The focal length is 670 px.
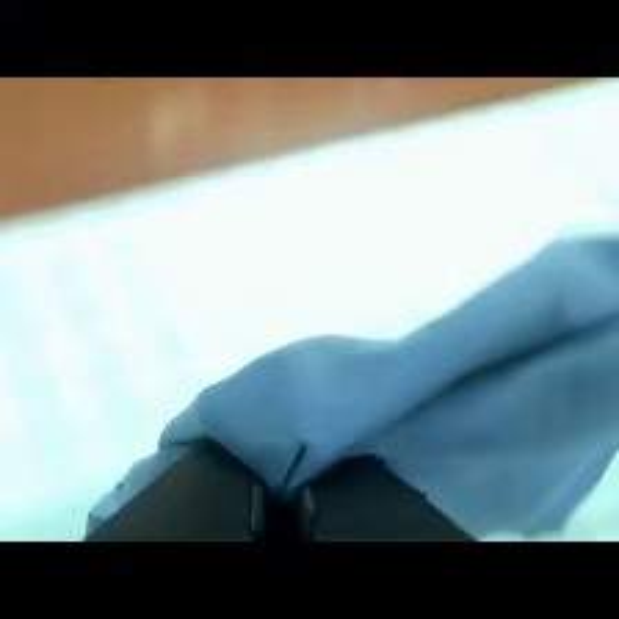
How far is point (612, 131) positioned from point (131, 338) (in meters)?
0.83

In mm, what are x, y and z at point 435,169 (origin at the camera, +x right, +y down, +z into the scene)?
(213, -218, 963)

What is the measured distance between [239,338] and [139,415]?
145 millimetres

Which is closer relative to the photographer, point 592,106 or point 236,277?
point 236,277

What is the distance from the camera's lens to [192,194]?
874 millimetres

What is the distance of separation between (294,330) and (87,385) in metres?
0.24

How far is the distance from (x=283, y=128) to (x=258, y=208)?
6.15 inches

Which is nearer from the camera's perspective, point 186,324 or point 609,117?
point 186,324

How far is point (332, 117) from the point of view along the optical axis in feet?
3.23

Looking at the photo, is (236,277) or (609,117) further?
(609,117)

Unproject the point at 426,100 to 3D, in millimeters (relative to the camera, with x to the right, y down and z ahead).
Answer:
(216, -342, 1035)

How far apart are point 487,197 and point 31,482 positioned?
0.70 metres

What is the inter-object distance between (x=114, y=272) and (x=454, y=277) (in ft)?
1.41

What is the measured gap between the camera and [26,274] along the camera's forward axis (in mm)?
774

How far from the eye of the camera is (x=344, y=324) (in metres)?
0.80

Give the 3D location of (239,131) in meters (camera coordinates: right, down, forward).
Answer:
(-0.070, -0.269, 0.944)

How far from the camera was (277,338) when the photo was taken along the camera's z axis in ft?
2.55

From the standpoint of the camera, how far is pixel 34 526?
0.62 m

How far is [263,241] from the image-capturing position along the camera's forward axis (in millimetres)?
852

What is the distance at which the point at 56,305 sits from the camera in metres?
0.76

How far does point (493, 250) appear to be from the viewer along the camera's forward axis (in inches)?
35.41
